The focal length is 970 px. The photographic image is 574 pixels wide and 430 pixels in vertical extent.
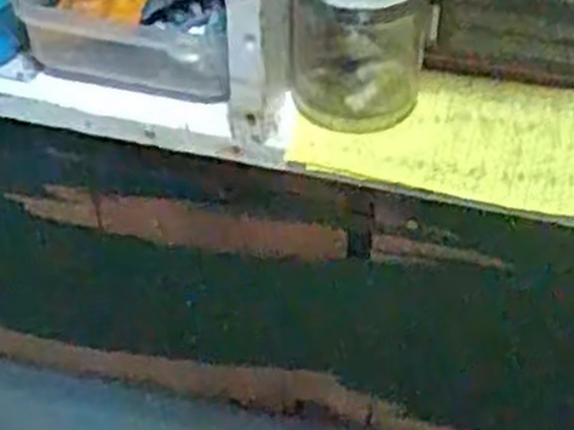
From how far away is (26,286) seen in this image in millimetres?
1139

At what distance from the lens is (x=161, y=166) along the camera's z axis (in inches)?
36.66

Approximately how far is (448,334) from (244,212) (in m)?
0.287

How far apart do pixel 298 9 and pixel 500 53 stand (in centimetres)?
13.3

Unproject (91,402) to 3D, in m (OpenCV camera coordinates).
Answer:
(-0.239, 0.230, 1.192)

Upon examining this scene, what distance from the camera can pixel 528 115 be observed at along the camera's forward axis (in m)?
0.552

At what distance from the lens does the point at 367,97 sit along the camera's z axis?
1.758 ft

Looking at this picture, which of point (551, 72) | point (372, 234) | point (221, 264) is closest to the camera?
point (551, 72)

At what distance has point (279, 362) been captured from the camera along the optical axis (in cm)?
113.1

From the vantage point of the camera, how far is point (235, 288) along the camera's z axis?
1074mm

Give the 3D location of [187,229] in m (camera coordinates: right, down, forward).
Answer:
(-0.103, 0.015, 1.008)

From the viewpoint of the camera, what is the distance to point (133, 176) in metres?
0.954

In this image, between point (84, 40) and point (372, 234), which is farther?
point (372, 234)

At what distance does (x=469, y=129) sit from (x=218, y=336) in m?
0.636

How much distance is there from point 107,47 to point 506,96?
0.234 meters

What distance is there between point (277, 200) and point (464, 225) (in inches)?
7.10

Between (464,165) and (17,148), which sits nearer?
(464,165)

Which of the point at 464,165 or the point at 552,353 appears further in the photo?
the point at 552,353

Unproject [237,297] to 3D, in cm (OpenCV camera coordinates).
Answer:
(-5.4, 9.2, 108.3)

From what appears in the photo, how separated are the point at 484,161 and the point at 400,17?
0.303 ft

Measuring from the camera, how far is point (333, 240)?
3.173ft

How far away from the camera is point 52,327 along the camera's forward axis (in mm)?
1173

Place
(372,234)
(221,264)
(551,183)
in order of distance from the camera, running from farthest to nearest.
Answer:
(221,264) > (372,234) > (551,183)
